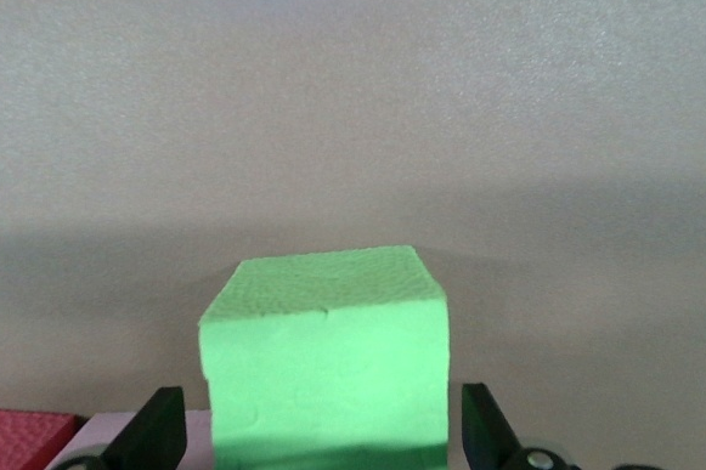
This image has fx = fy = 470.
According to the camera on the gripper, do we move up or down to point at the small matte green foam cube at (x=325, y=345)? up
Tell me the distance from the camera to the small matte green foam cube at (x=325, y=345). 108 mm
